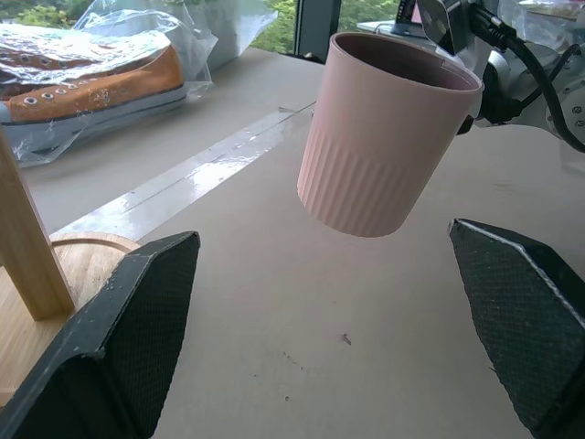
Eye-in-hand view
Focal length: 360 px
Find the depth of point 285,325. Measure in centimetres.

Looks like 21.9 centimetres.

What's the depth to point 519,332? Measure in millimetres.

Somewhere near 69 millimetres.

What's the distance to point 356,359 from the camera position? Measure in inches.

8.0 inches, roughly.

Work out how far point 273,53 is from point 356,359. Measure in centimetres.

70.3 centimetres or so.

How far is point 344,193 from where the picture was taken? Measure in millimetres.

Around 193 millimetres.

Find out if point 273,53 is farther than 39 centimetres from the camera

yes

